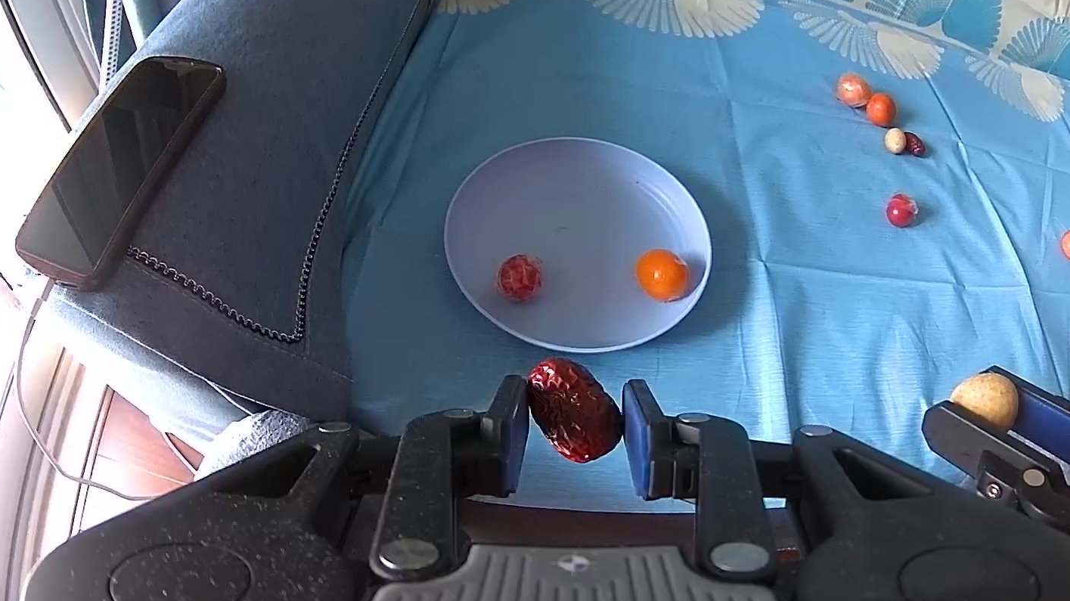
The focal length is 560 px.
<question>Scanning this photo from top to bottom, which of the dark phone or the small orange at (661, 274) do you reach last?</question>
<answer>The small orange.</answer>
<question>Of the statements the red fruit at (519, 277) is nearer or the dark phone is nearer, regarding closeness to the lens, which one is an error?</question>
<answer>The red fruit is nearer.</answer>
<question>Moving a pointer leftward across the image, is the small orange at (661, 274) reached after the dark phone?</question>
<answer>No.</answer>
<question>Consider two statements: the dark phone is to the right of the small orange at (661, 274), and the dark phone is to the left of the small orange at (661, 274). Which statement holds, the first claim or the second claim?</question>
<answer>The second claim.</answer>
